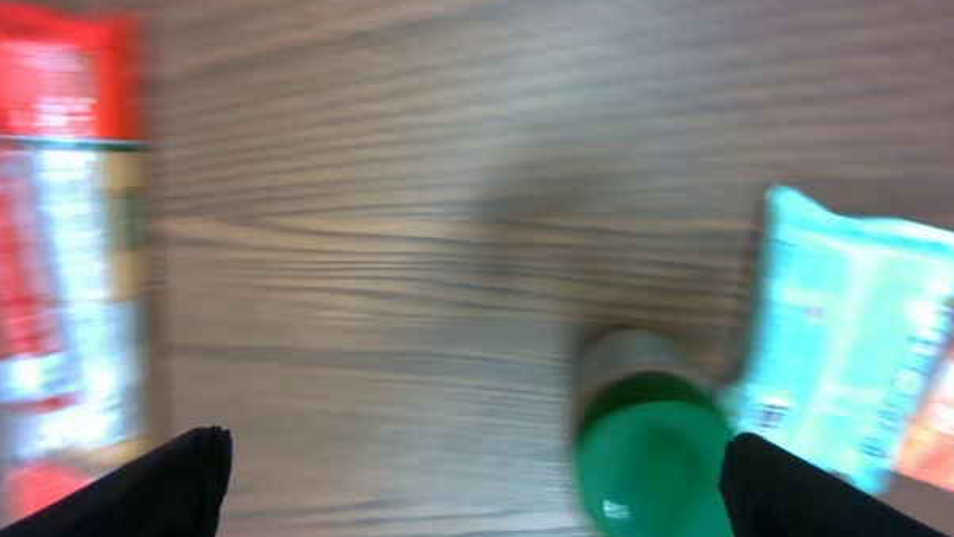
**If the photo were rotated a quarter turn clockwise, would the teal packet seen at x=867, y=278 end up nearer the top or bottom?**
bottom

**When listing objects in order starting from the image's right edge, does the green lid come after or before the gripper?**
before

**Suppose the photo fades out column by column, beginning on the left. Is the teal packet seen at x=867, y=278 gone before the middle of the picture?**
no

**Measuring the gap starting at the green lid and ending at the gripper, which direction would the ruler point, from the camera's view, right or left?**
left

